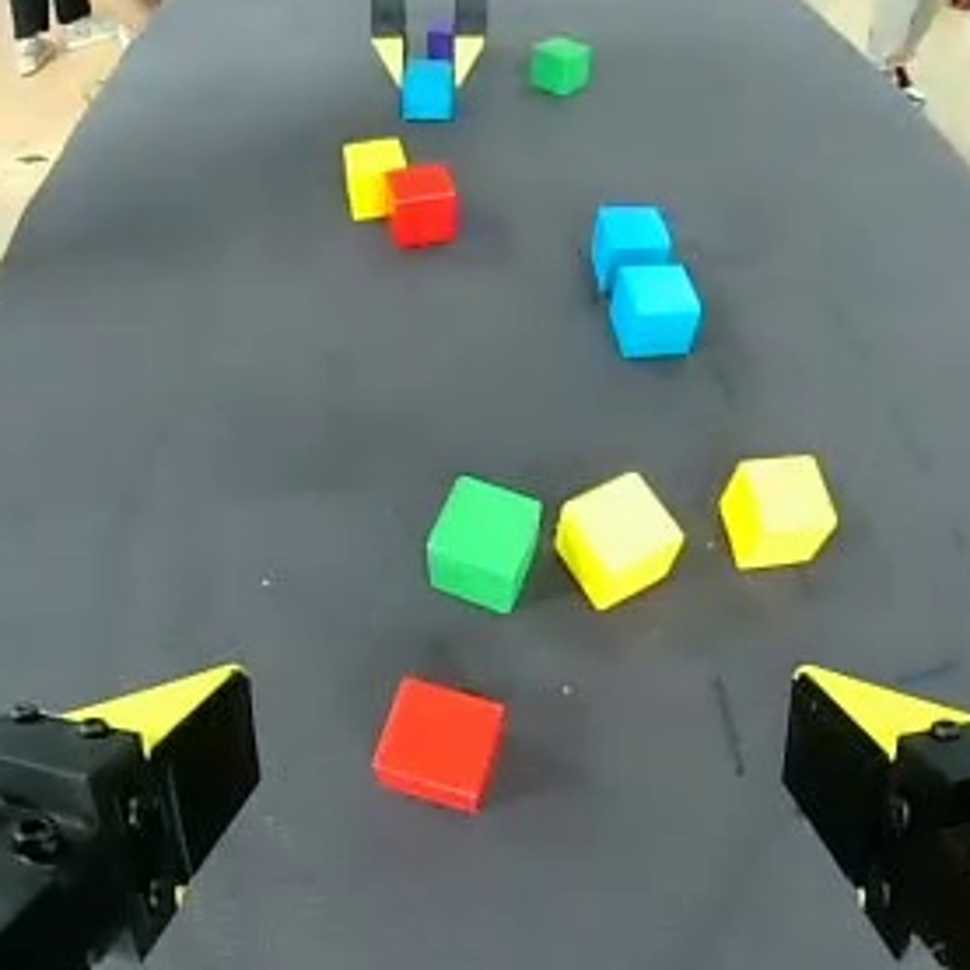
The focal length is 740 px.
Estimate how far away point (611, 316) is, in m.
0.344
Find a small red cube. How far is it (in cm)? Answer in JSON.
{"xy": [442, 733], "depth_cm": 19.2}
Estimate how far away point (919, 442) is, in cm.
31.4
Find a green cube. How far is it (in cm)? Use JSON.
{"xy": [481, 541], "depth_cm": 23.1}
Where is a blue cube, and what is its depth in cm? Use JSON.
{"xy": [653, 295], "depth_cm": 31.2}
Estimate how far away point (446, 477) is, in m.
0.281
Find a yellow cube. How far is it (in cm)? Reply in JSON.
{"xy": [614, 530], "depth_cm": 23.8}
